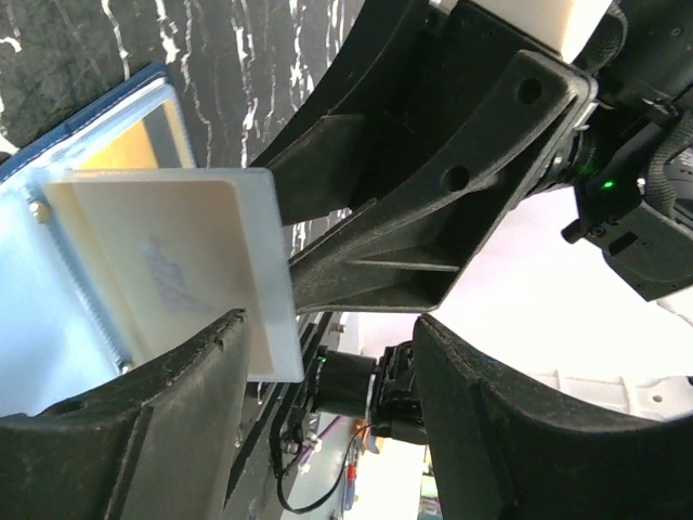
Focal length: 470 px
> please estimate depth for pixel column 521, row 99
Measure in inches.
5.7 in
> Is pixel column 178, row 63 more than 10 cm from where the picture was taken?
Yes
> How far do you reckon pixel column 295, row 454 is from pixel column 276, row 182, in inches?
12.4 in
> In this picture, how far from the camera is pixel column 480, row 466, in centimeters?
8.1 cm
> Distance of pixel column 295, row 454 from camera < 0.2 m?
No
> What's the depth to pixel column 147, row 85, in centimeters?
16.4 cm
